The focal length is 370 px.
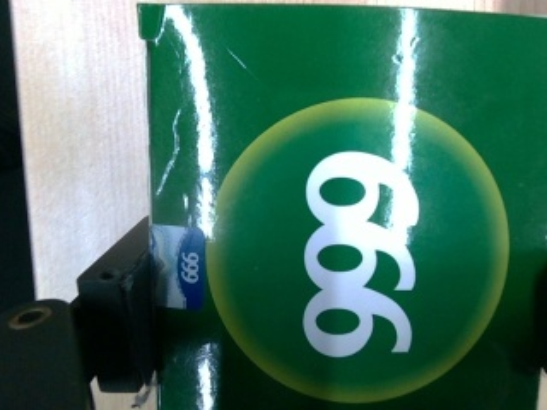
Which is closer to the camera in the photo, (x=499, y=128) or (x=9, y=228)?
(x=499, y=128)

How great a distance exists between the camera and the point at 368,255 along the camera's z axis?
0.07 meters

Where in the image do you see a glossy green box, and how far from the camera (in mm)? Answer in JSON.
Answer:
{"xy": [356, 212], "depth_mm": 69}

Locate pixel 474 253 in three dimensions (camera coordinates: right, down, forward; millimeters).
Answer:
(39, 9, 69)

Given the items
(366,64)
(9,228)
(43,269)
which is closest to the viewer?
(366,64)

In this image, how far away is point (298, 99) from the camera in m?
0.07

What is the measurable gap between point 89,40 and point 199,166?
0.12 m

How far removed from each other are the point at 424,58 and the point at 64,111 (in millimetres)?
142

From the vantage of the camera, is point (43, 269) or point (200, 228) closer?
point (200, 228)

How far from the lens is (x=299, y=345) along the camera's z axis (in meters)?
0.07

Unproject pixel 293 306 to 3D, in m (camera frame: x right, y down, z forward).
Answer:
(0.004, 0.020, 0.072)

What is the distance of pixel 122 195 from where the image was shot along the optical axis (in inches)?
6.18

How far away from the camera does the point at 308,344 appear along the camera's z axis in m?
0.07

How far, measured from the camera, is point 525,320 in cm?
7.1

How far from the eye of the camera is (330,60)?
65mm

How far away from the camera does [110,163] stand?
15.6 cm

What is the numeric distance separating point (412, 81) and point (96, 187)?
13.4 centimetres

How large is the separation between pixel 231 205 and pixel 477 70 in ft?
0.17
